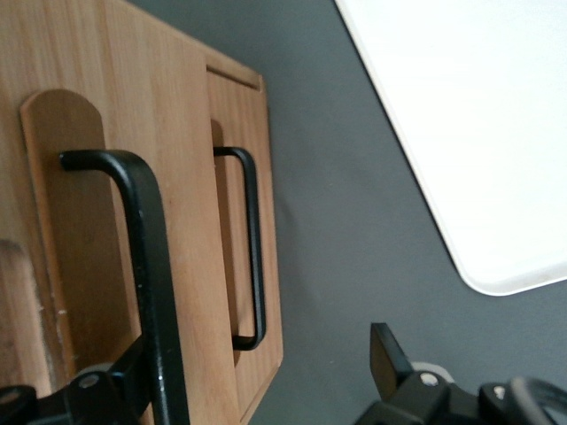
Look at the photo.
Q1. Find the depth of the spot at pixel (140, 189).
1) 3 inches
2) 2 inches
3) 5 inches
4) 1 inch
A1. 3

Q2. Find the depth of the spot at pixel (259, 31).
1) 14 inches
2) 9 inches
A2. 1

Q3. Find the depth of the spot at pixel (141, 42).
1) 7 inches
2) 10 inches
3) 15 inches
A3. 1

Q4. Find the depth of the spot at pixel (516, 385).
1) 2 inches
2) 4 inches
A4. 2

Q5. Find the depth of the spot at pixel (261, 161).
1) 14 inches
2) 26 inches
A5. 1

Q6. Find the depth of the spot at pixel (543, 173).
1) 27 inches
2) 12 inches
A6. 2

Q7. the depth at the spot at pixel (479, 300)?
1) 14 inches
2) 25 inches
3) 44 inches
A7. 1

